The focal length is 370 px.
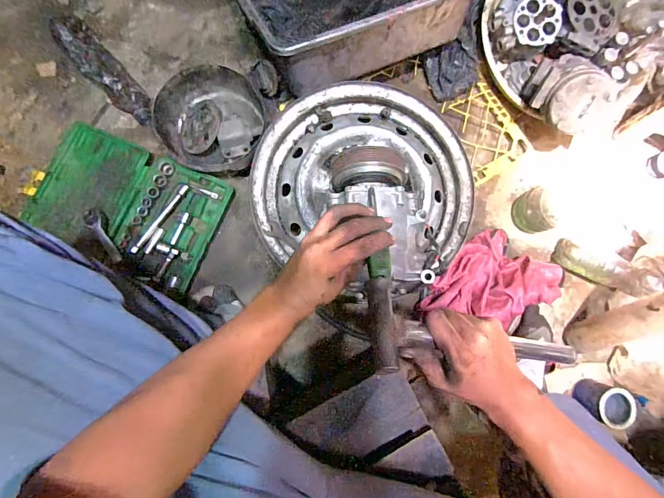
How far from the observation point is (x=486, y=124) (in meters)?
0.758

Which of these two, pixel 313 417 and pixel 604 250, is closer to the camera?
pixel 313 417

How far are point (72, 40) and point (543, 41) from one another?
888 mm

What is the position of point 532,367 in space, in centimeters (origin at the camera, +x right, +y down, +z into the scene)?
(34.9, 20.4, 62.4)

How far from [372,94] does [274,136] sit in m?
0.178

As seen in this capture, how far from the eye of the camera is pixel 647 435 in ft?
2.248

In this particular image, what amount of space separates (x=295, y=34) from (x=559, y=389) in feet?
2.902

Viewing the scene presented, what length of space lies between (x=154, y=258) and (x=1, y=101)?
0.419 metres

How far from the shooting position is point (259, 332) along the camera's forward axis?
0.387 metres

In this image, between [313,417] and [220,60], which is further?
[220,60]

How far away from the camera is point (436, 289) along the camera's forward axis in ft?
2.258

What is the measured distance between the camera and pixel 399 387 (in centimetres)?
50.8

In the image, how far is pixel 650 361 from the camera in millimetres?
715

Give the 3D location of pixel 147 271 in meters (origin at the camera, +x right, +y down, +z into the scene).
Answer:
(-0.318, 0.039, 0.670)

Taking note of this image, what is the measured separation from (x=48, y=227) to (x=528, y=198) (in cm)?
90.4

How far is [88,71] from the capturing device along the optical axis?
0.727 m

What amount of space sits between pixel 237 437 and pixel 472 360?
0.824ft

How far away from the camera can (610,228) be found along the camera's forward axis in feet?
2.424

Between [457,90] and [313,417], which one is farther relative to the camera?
[457,90]

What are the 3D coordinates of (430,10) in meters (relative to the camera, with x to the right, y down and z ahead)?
(0.165, -0.395, 0.596)

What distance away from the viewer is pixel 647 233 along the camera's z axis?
70.0 centimetres
